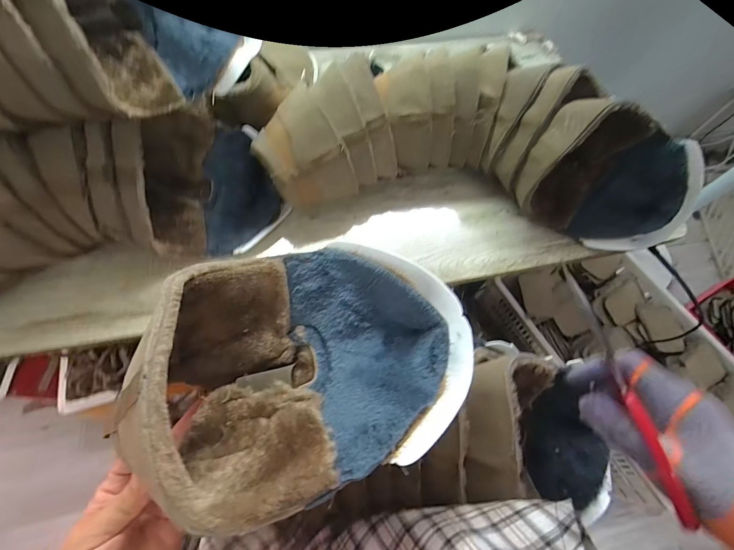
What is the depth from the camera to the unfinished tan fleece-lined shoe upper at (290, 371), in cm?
24.8
